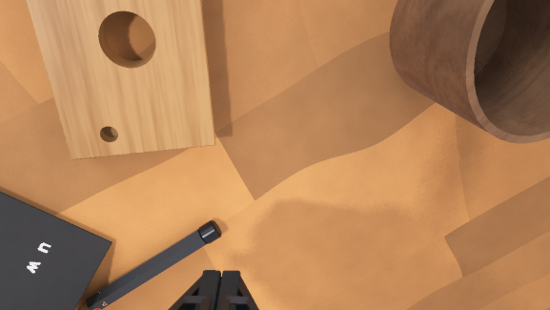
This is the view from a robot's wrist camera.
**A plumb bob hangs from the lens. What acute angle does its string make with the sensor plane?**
Around 64 degrees.

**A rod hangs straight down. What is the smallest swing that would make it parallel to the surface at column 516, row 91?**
Around 4 degrees.

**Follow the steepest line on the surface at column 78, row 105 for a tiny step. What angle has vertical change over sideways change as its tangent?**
Around 0 degrees.

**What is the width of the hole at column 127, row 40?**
Around 20 mm.

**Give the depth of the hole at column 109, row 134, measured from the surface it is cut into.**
Around 7 mm.

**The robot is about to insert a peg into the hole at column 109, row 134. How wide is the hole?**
Around 7 mm.

